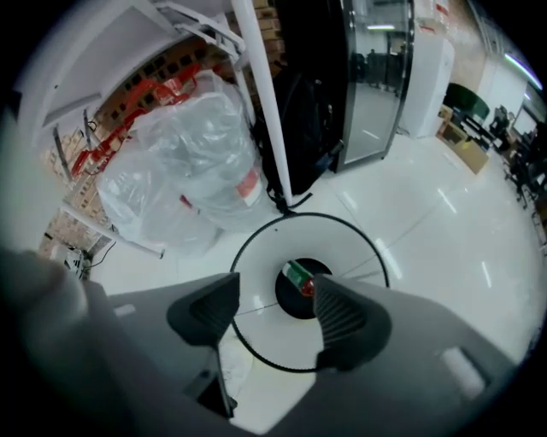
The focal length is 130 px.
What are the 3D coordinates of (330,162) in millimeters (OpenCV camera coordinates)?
(207, -194, 444)

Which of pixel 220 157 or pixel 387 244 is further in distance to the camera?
pixel 387 244

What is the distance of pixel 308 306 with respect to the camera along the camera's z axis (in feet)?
1.161

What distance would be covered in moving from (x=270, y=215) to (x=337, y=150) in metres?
0.356

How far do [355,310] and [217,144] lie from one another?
290mm

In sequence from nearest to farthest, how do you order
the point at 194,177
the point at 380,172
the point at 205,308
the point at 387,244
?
1. the point at 205,308
2. the point at 194,177
3. the point at 387,244
4. the point at 380,172

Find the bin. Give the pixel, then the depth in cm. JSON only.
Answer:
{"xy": [256, 235], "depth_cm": 50.5}

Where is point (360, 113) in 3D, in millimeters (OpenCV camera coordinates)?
(295, -349, 331)

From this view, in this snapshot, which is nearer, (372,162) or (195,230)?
(195,230)

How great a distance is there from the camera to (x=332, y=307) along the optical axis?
0.067m

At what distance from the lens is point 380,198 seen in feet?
1.558

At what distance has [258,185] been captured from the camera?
385mm

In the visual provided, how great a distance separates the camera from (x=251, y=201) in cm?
38.3

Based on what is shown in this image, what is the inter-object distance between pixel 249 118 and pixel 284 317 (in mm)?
782

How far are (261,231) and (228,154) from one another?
33.4 centimetres

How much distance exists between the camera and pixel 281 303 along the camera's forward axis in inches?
14.57

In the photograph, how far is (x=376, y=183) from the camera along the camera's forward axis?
20.03 inches

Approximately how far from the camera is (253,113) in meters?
0.477
